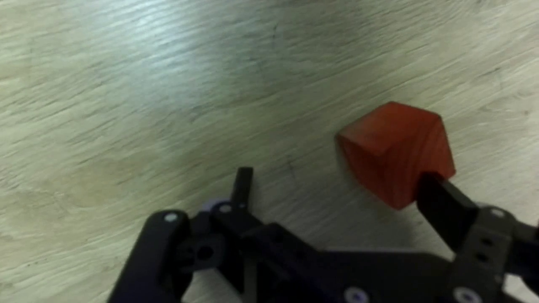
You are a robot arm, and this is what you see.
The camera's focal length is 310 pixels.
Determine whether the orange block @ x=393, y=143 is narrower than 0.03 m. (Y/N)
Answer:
N
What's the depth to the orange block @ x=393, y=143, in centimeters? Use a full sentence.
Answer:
The orange block @ x=393, y=143 appears at a camera distance of 14.8 cm.
